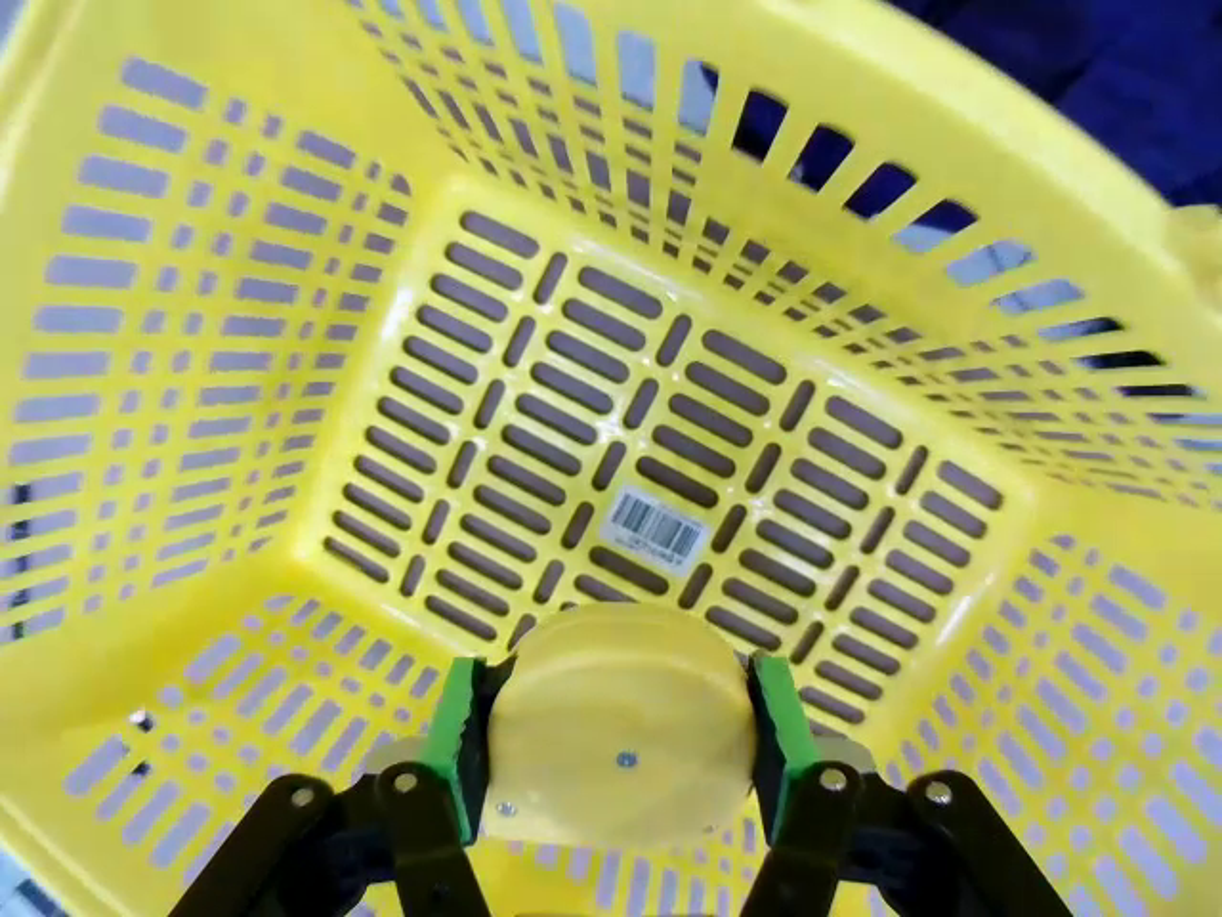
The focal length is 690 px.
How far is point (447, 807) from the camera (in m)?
0.091
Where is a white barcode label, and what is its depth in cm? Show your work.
Pixel: (669, 539)
Endpoints: (612, 510), (699, 553)
Span in pixels = √((699 - 612)² + (553 - 510)²) = 97 px
True span ≈ 3.9 cm
Depth = focal length · true span / span in pixels = 690 · 3.9 / 97 = 27.7 cm
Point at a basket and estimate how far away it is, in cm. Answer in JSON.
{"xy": [388, 291], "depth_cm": 26.0}
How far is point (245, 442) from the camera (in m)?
0.223
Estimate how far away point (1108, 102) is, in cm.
19.2
